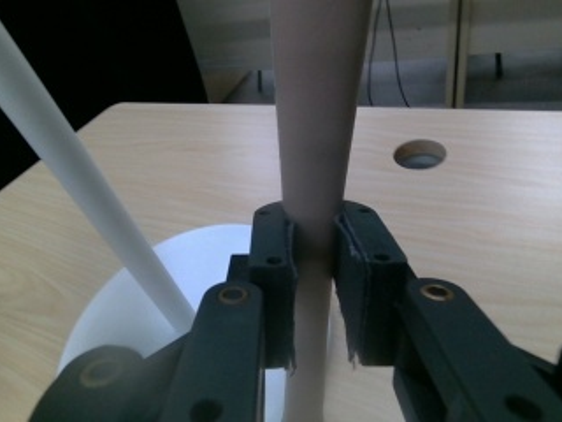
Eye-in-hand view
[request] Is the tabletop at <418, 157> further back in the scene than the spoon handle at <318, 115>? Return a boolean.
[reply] true
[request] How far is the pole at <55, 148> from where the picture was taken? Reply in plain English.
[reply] Along the camera's viewing axis, the pole at <55, 148> is 0.173 meters out.
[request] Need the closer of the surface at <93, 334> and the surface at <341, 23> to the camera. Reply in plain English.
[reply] Comparing the surface at <93, 334> and the surface at <341, 23>, the smaller distance from the camera belongs to the surface at <341, 23>.
